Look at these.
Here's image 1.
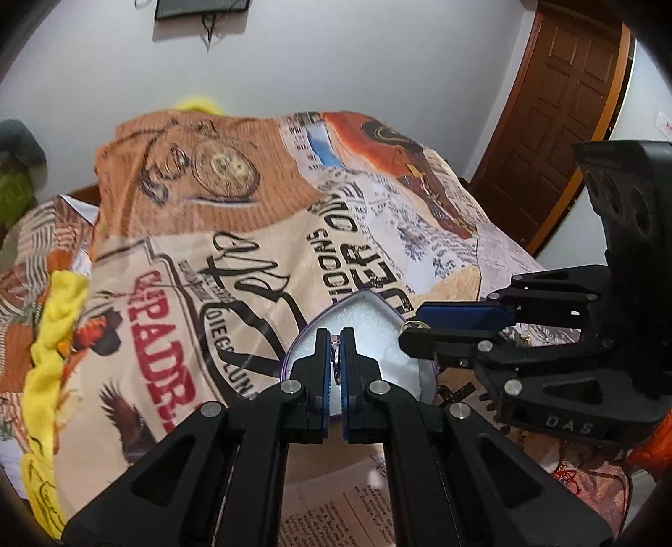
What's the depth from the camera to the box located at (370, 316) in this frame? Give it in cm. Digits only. 18.0
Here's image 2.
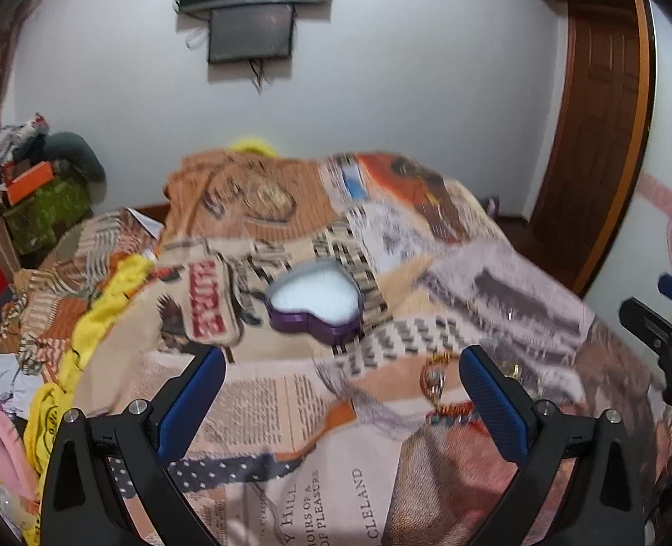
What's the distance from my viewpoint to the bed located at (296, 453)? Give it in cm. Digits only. 17.6
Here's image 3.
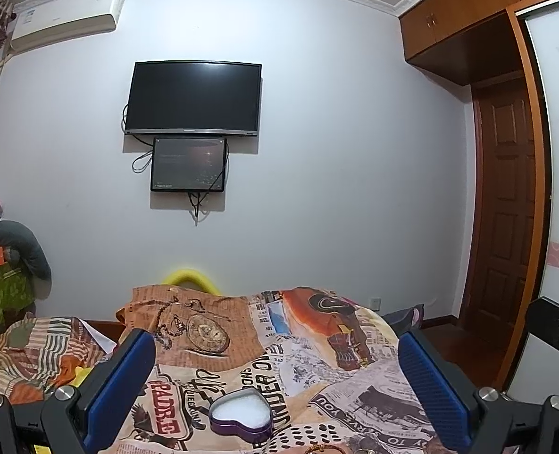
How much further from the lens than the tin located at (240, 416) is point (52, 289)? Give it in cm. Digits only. 97.1
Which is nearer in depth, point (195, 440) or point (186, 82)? point (195, 440)
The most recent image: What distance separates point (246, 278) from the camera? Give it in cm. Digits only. 163.5
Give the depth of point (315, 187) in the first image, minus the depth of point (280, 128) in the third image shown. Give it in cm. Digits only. -116.5
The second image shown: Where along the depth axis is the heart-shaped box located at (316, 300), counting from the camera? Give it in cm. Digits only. 28.6
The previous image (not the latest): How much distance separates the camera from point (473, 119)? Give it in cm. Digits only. 137.6
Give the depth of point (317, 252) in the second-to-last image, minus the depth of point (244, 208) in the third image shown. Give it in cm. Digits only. -121.4
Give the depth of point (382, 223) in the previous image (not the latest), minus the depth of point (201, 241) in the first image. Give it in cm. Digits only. 15.2
